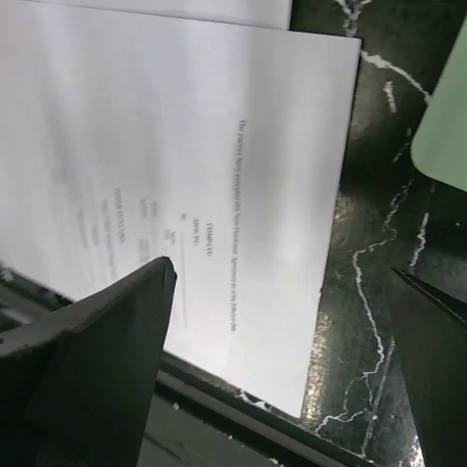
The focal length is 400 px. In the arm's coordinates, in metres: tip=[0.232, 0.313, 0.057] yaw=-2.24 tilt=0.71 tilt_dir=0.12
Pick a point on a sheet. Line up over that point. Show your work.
Sheet: pixel (82, 108)
Where the gripper would land: (324, 238)
Gap right in the image ≈ -0.146 m
Gap up in the image ≈ 0.051 m
Image right, in the arm's axes = (cos(yaw), sin(yaw)) = (cos(-2.24), sin(-2.24)) = (-0.620, -0.784)
Image up, in the arm's axes = (-sin(yaw), cos(yaw)) = (0.784, -0.620)
Move = gap right × image right + gap up × image up = -0.146 × (-0.620, -0.784) + 0.051 × (0.784, -0.620) = (0.131, 0.083) m
Target = tip + move = (0.232, 0.313) + (0.131, 0.083) = (0.363, 0.396) m
Distance to move = √(0.131² + 0.083²) = 0.155 m
Lined up before moving (within 0.02 m)? 0.155 ≥ 0.02, so no
